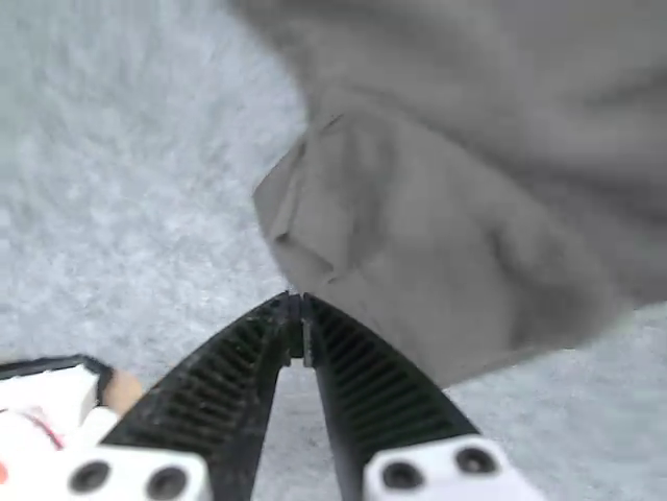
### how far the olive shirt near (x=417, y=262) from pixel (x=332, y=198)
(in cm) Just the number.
3.9

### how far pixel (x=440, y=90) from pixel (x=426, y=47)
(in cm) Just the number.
1.3

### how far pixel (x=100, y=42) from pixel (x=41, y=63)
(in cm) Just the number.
2.1

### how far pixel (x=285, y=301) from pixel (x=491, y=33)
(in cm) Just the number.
9.6

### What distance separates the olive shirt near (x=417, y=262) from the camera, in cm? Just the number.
17.0

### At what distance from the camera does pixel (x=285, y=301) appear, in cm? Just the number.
12.5

